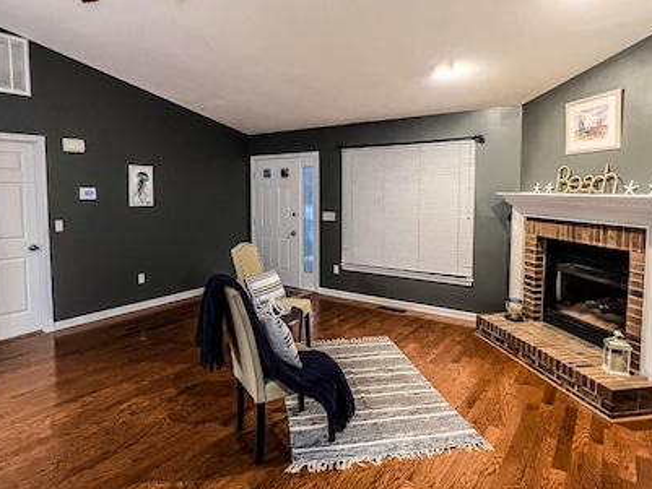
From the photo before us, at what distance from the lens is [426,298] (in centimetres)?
501

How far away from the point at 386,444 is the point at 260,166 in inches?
181

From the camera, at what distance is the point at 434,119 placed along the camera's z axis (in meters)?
4.69

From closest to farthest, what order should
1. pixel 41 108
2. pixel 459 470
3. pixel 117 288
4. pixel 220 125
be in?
pixel 459 470
pixel 41 108
pixel 117 288
pixel 220 125

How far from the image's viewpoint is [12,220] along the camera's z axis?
13.1 feet

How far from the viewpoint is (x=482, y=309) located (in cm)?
460

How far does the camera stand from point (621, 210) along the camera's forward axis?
2.94m

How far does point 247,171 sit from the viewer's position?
6.35 metres

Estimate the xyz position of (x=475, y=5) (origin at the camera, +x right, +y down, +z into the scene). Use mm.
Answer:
(937, -1509, 2585)

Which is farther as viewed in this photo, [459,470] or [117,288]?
[117,288]

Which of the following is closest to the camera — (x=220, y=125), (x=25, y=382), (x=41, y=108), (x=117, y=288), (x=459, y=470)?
(x=459, y=470)

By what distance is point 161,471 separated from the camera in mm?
2213

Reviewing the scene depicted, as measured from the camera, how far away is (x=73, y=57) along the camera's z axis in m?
4.12

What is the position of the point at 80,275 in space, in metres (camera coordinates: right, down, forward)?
(-2.60, 0.31, 4.46)

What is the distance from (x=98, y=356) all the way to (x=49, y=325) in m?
1.04

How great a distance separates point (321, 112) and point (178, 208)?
86.5 inches

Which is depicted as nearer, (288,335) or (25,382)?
(288,335)

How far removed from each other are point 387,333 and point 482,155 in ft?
6.91

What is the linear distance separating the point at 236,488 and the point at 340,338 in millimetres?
2093

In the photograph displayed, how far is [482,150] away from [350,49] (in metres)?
1.90

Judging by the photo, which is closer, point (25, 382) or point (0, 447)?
point (0, 447)

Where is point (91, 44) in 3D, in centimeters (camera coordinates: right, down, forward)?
(-217, -186, 377)

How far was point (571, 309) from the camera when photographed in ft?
12.7
